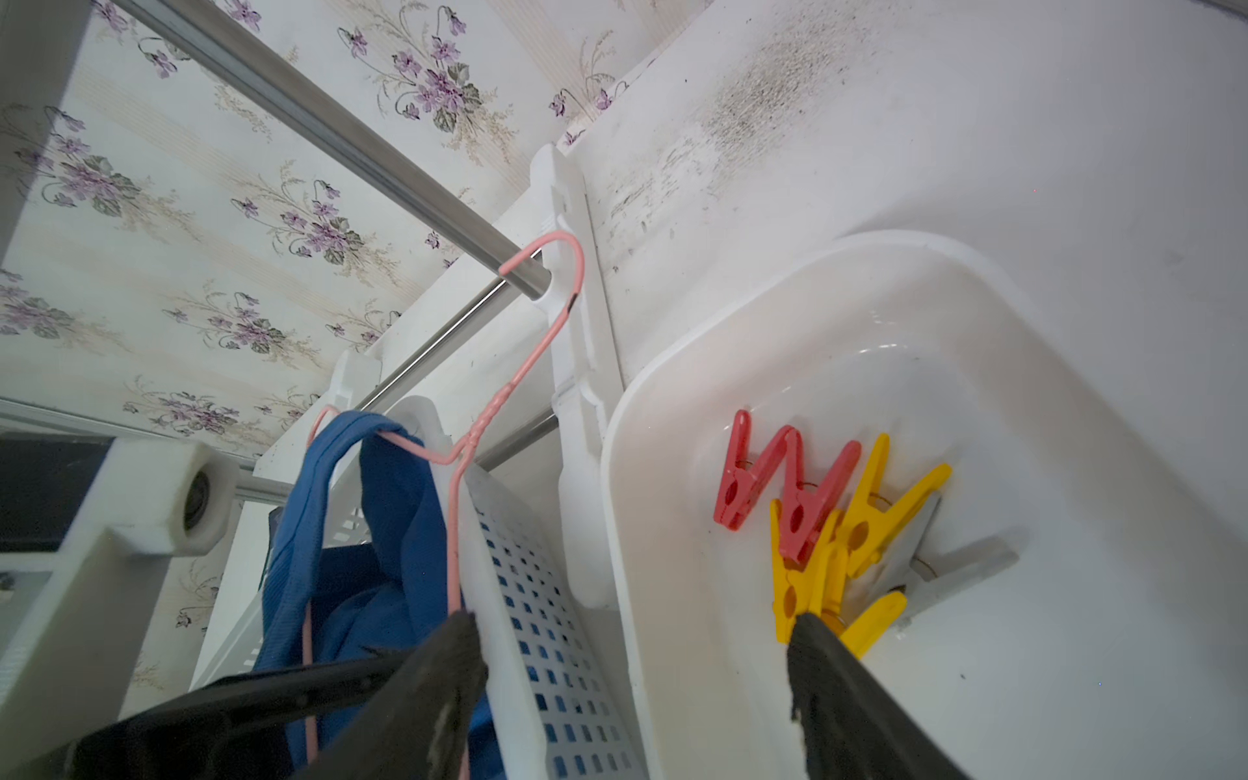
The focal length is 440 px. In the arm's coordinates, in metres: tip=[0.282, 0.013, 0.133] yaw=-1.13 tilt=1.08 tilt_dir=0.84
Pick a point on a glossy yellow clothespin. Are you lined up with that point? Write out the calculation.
Glossy yellow clothespin: pixel (868, 529)
Spot straight below the gripper: (806, 636)
Offset right in the picture ≈ 0.033 m
Offset up in the picture ≈ 0.037 m
Picture right, in the arm's axes = (cos(yaw), sin(yaw)) = (cos(-1.13), sin(-1.13)) = (0.427, -0.904)
Picture up, in the arm's axes = (-sin(yaw), cos(yaw)) = (0.904, 0.427)
Move = offset right × picture right + offset up × picture up = 0.033 × (0.427, -0.904) + 0.037 × (0.904, 0.427) = (0.048, -0.014) m
Goal = tip + move = (0.282, 0.013) + (0.048, -0.014) = (0.330, -0.001) m
Distance to move = √(0.048² + (-0.014)²) = 0.050 m
Lined up (within 0.02 m)? 0.050 ≥ 0.02, so no
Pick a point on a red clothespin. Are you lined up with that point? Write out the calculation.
Red clothespin: pixel (743, 480)
Spot straight below the gripper: (806, 636)
Offset right in the picture ≈ -0.017 m
Offset up in the picture ≈ 0.063 m
Picture right, in the arm's axes = (cos(yaw), sin(yaw)) = (cos(-1.13), sin(-1.13)) = (0.427, -0.904)
Picture up, in the arm's axes = (-sin(yaw), cos(yaw)) = (0.904, 0.427)
Move = offset right × picture right + offset up × picture up = -0.017 × (0.427, -0.904) + 0.063 × (0.904, 0.427) = (0.050, 0.042) m
Goal = tip + move = (0.282, 0.013) + (0.050, 0.042) = (0.332, 0.055) m
Distance to move = √(0.050² + 0.042²) = 0.065 m
Lined up (within 0.02 m)? 0.065 ≥ 0.02, so no
